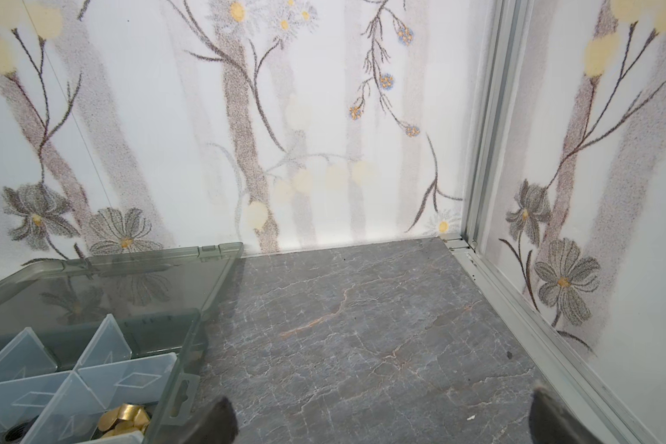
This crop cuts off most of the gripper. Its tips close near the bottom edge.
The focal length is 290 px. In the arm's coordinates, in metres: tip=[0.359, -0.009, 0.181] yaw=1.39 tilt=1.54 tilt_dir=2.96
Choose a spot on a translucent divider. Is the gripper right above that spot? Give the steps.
Translucent divider: at (24, 359)
Where the gripper would land: below the picture
Offset right in the picture ≈ -0.327 m
Offset up in the picture ≈ 0.131 m
Picture right, in the arm's axes = (cos(yaw), sin(yaw)) = (cos(1.39), sin(1.39)) = (0.180, 0.984)
Picture up, in the arm's axes = (-sin(yaw), cos(yaw)) = (-0.984, 0.180)
Move = offset right · picture right + offset up · picture up = -0.327 · (0.180, 0.984) + 0.131 · (-0.984, 0.180) = (-0.188, -0.298) m
New position = tip + move = (0.359, -0.009) + (-0.188, -0.298) = (0.171, -0.307) m
Length of the move = √((-0.188)² + (-0.298)²) = 0.352 m
Lined up (within 0.02 m)? 0.352 ≥ 0.02, so no
